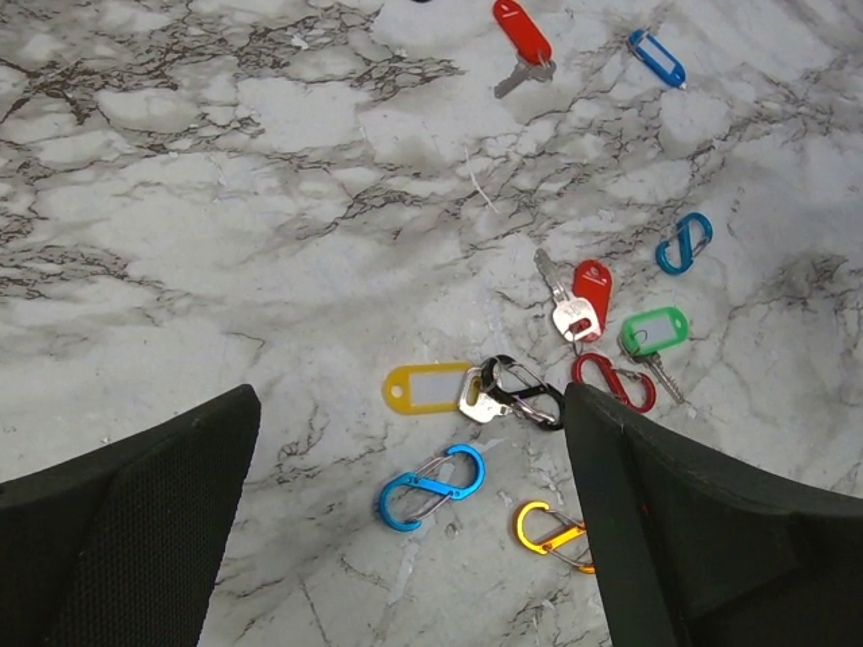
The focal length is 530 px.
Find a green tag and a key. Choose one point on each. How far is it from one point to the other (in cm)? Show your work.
Green tag: pixel (651, 330), depth ≈ 29.8 cm
Key: pixel (573, 310), depth ≈ 28.1 cm
Difference in the image plane ≈ 5.0 cm
Depth difference = 29.8 − 28.1 = 1.7 cm
Total distance = √(difference in the image plane² + depth difference²) = √(5.0² + 1.7²) = 5.3 cm
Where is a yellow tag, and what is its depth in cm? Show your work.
Pixel: (418, 387)
Edge pixels: (383, 391), (461, 386)
Span in pixels = √((461 − 383)² + (391 − 386)²) = 78 px
Actual span ≈ 3.7 cm
Depth = focal length × actual span / span in pixels = 530 × 3.7 / 78 = 25.1 cm
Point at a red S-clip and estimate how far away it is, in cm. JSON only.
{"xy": [603, 363], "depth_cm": 27.8}
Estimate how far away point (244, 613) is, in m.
0.199
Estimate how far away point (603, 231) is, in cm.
30.7
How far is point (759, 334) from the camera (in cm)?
32.9
